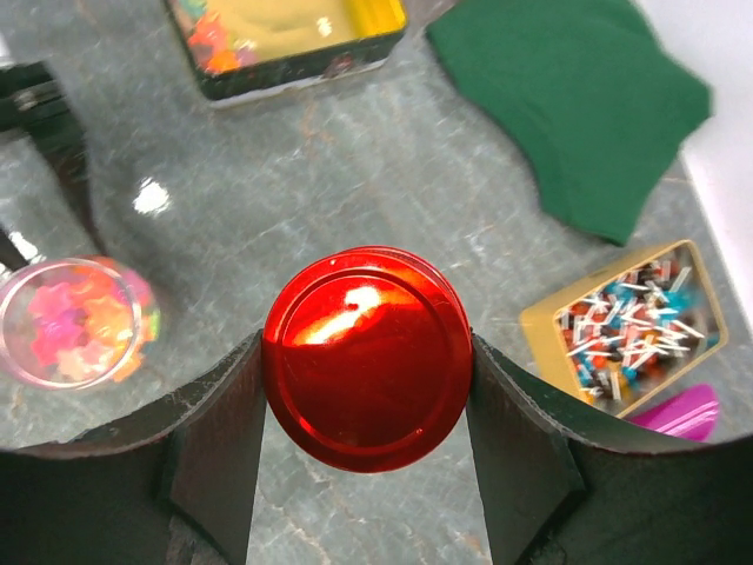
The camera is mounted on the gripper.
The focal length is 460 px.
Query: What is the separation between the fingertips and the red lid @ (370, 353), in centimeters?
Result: It's 1.9 cm.
